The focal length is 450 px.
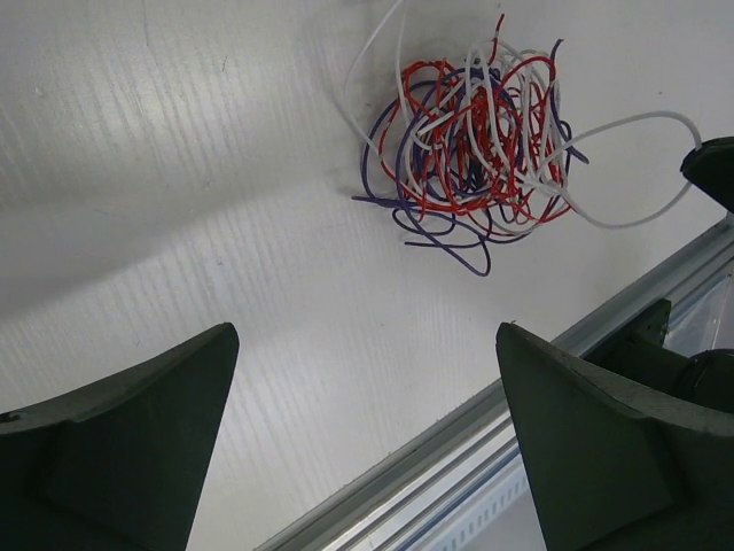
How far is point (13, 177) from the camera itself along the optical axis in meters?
0.147

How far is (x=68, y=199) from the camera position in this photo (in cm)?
15.8

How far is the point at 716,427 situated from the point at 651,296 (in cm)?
50.2

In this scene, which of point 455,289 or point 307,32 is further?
point 455,289

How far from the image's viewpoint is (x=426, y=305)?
0.283 metres

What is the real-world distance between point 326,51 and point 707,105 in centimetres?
41.9

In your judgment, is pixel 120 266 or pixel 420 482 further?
pixel 420 482

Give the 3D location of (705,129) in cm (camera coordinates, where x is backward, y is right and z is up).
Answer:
(-44.2, 33.4, 15.2)

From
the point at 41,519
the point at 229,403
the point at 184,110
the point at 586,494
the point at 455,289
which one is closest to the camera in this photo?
the point at 41,519

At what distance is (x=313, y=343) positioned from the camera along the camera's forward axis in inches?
9.49

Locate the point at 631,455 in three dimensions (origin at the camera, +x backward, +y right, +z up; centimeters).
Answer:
(-7.4, 4.3, -2.8)

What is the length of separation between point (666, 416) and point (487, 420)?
0.316 m

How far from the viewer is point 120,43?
0.501ft

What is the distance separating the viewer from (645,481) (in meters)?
0.070

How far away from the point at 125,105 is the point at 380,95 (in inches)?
4.43

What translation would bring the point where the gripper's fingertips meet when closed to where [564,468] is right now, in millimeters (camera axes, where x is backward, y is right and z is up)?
(51, 45, -24)

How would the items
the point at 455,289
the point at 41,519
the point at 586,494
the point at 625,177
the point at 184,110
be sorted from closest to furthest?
the point at 41,519
the point at 586,494
the point at 184,110
the point at 455,289
the point at 625,177

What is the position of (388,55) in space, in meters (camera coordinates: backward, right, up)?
(-0.214, 0.009, 0.108)

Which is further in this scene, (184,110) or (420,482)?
(420,482)

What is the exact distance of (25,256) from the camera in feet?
0.511

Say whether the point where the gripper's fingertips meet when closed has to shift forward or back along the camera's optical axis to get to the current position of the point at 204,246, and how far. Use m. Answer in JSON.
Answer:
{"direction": "forward", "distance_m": 0.041}

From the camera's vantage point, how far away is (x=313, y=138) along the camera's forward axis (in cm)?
20.4

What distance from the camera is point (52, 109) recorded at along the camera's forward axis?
14.8cm

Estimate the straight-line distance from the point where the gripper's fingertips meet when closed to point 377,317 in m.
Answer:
0.113

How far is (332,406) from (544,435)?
6.70 inches

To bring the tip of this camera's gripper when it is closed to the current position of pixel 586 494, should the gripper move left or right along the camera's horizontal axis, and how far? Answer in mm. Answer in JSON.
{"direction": "right", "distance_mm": 45}
